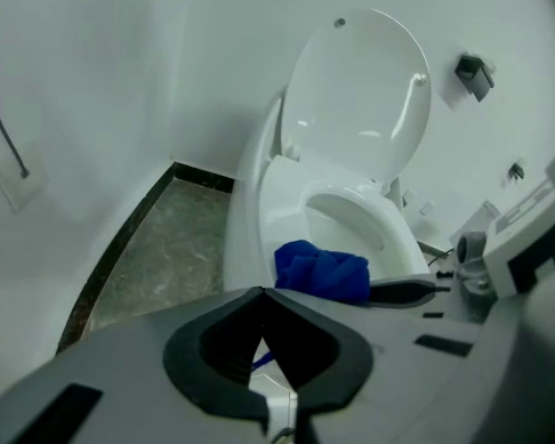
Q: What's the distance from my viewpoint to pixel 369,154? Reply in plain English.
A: From the viewpoint of this photo, pixel 369,154 is 38.1 cm away.
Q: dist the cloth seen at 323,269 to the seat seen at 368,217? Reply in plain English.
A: In the real scene, the cloth seen at 323,269 and the seat seen at 368,217 are separated by 31.4 cm, point to point.
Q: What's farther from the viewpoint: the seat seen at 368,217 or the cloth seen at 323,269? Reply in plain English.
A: Of the seat seen at 368,217 and the cloth seen at 323,269, the more remote from the camera is the seat.
